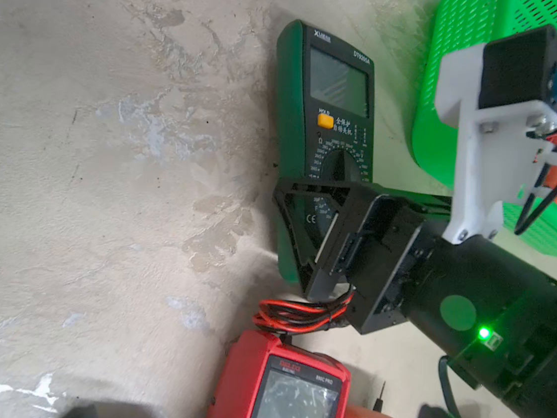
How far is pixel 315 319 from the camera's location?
0.204 m

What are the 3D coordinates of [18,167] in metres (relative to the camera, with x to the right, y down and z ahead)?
(-0.139, -0.021, 0.172)

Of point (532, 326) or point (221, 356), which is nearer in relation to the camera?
point (532, 326)

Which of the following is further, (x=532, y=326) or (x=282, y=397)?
(x=282, y=397)

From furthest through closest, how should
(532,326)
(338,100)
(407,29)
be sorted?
(407,29) → (338,100) → (532,326)

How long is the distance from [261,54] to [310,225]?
131 millimetres

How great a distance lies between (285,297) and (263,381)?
76 millimetres

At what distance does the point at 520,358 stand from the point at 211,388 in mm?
178

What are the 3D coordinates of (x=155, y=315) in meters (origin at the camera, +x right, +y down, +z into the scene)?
(-0.079, 0.064, 0.206)

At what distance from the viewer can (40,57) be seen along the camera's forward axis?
0.182 m

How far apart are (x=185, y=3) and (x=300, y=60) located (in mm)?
86

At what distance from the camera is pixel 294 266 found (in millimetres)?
237

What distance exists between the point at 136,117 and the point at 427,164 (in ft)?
0.879

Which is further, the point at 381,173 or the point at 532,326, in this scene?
the point at 381,173

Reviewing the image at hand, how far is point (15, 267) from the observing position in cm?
16.8

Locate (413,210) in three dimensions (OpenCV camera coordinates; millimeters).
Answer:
(64, 1, 165)

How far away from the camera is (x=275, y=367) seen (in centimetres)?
19.7

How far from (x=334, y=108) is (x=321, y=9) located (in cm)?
10.2

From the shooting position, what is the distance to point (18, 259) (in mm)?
169

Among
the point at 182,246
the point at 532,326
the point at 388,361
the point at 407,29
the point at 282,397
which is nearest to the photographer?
the point at 532,326

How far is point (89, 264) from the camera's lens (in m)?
0.187

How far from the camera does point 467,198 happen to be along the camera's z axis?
0.162 meters

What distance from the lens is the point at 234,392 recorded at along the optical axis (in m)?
0.194
